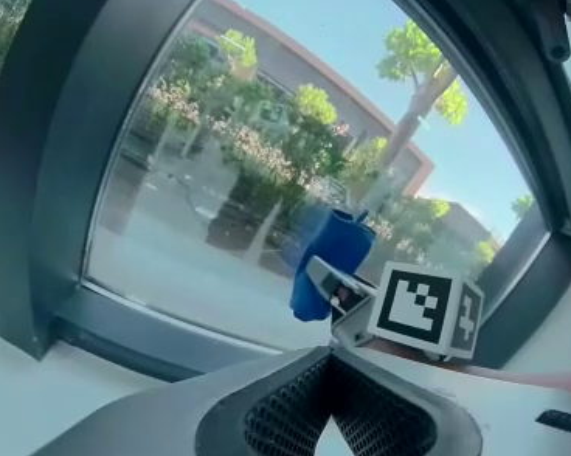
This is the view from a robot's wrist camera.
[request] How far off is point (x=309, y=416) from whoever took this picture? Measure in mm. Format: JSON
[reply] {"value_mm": 83}
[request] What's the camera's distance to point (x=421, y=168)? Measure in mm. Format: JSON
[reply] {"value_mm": 339}
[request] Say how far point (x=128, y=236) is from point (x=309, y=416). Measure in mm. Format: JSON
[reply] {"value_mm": 360}
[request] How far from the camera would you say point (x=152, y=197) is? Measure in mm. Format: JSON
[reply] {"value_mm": 316}
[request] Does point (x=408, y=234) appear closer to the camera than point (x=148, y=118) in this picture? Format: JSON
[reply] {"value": false}
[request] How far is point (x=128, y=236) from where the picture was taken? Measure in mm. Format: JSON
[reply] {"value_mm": 334}
